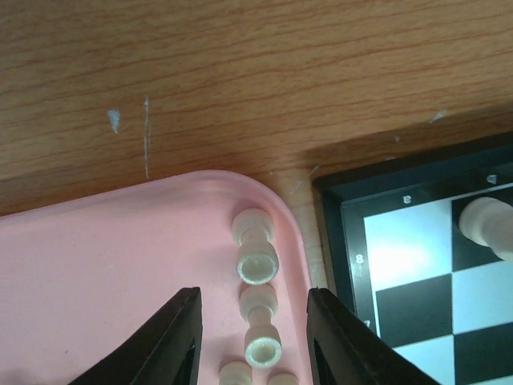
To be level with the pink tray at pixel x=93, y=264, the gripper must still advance 0.031m.
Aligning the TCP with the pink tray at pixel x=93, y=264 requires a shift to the left.
